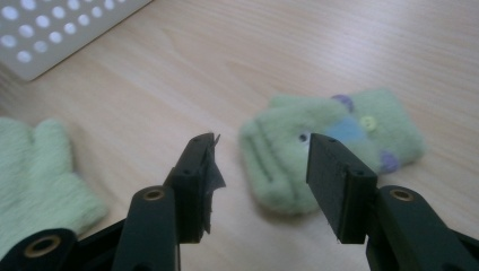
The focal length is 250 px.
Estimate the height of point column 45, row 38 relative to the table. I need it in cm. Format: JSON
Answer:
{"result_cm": 3}
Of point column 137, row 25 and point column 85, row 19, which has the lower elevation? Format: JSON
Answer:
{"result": "point column 137, row 25"}
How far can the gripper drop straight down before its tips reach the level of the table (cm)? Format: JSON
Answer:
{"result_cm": 5}
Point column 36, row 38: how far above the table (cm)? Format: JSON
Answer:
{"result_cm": 3}
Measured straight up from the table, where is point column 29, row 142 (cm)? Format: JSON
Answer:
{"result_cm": 2}
